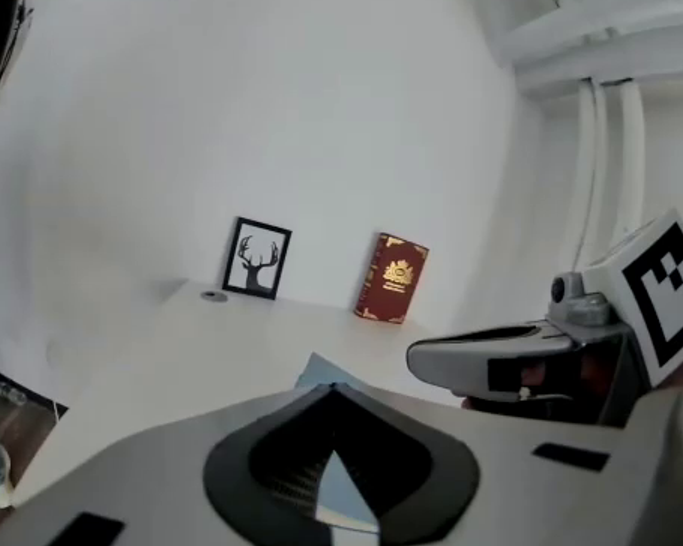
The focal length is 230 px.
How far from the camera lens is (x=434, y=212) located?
760 millimetres

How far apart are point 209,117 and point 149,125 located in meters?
0.17

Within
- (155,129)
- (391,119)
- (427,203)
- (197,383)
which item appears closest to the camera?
(197,383)

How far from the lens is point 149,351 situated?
0.25m

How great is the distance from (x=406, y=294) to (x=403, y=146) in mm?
488

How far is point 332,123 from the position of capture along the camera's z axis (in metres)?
0.58

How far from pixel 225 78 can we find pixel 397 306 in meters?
0.86

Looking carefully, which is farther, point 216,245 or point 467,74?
point 467,74

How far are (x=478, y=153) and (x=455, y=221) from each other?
300 millimetres

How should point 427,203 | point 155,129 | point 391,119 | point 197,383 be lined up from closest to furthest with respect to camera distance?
point 197,383 → point 155,129 → point 391,119 → point 427,203

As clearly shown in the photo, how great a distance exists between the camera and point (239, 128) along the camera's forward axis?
1.640ft

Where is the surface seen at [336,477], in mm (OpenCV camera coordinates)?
(-2, 207, 183)

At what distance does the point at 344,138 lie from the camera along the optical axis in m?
0.60

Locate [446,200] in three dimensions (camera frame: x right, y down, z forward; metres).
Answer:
(0.383, -0.262, 0.765)

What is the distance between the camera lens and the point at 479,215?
2.743 feet

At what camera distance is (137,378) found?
0.654ft

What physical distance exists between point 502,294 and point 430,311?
1.542 ft

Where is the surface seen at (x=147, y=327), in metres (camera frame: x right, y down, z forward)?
(-0.319, 0.094, 0.297)

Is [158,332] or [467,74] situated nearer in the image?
[158,332]

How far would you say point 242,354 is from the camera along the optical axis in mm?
340

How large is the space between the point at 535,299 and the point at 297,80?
1382mm

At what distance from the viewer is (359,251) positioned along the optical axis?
0.70m

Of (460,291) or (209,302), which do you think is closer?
(209,302)
